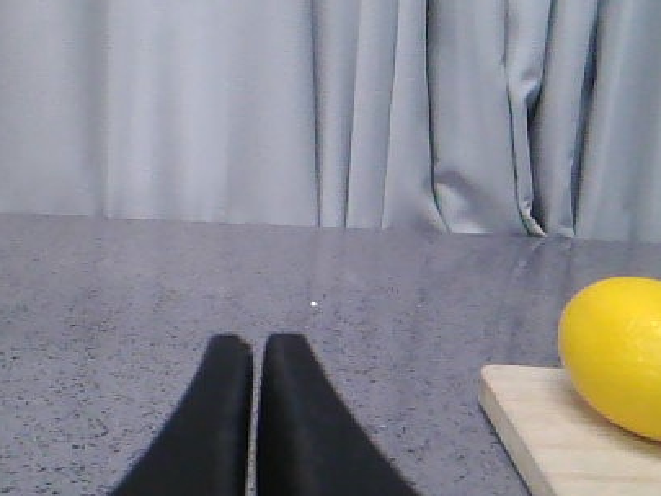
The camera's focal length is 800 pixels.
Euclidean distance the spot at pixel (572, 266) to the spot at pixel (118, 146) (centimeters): 39.9
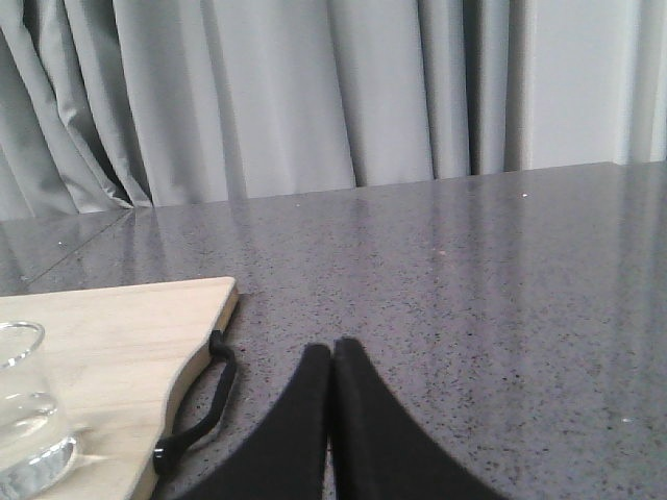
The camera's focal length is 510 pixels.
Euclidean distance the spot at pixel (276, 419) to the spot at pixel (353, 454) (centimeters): 1.5
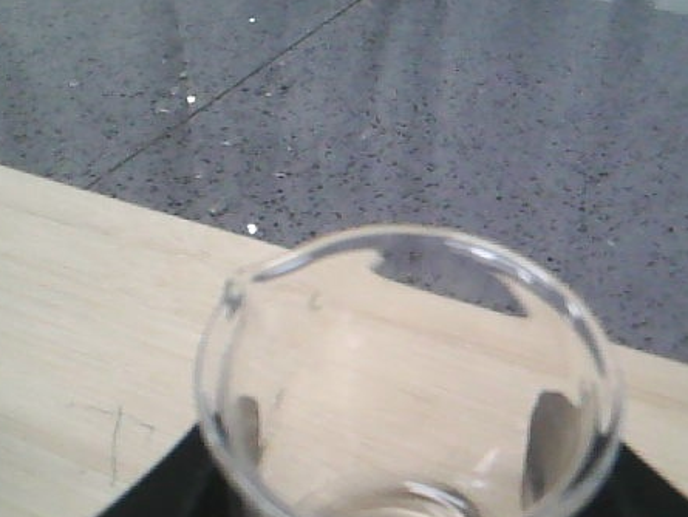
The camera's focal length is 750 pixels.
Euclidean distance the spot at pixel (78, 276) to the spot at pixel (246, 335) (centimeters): 11.7
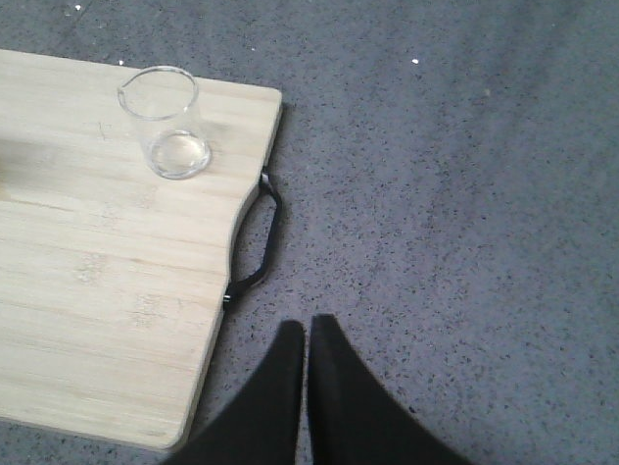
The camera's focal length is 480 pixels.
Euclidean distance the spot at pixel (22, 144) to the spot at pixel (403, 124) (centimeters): 29.0
